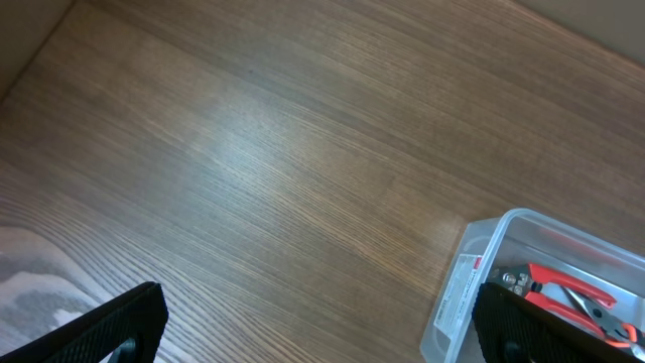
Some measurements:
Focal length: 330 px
Q1. Tell me how much farther the gripper must advance to line up with the pliers at pixel x=522, y=278.
Options: 203 millimeters | 430 millimeters | 1925 millimeters | 910 millimeters
A1. 203 millimeters

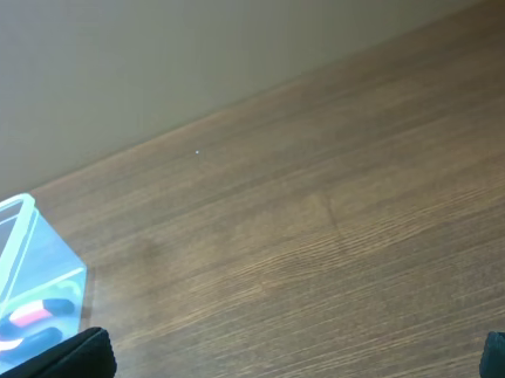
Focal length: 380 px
Q2. Tell me how much farther the gripper must advance to line up with the container at pixel x=5, y=269.
Options: 154 millimeters | 248 millimeters
A2. 154 millimeters

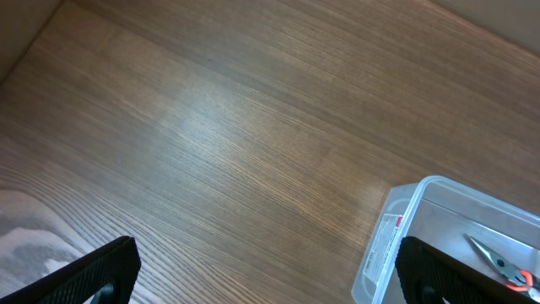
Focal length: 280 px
Q3. Tell me how much farther the gripper must advance to line up with the pliers at pixel x=524, y=283.
Options: 264 millimeters | 173 millimeters
A3. 173 millimeters

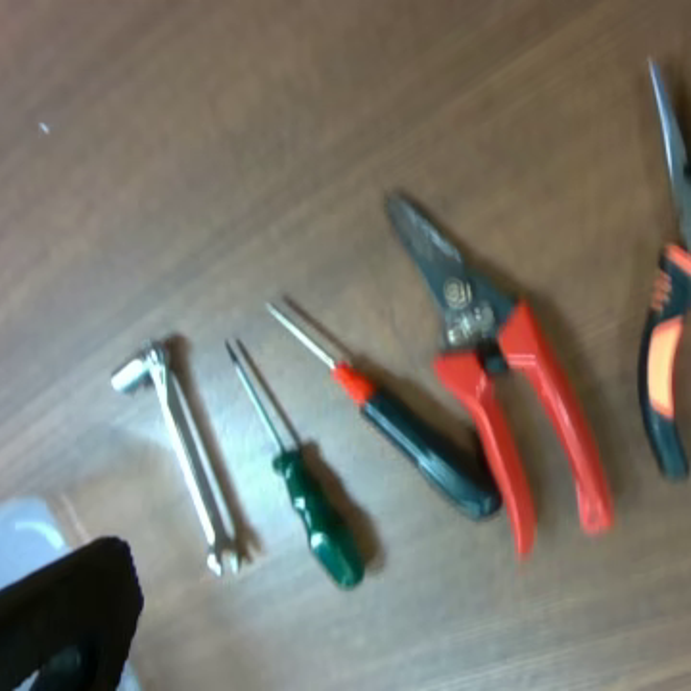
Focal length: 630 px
Q4. Tell me how much farther the gripper must advance to line up with the pliers at pixel x=494, y=338.
Options: 173 millimeters | 81 millimeters
A4. 173 millimeters

